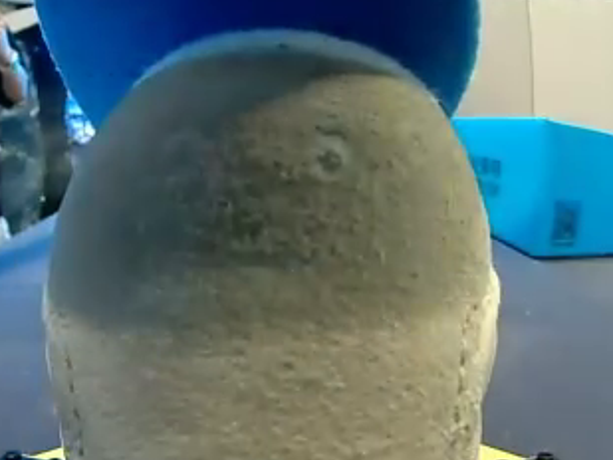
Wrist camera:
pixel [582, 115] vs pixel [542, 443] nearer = pixel [542, 443]
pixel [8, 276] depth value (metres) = 0.34
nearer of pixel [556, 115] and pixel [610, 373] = pixel [610, 373]
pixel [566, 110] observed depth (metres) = 2.08
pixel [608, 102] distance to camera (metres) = 1.81
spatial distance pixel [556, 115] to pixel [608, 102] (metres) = 0.38
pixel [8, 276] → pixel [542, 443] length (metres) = 0.44
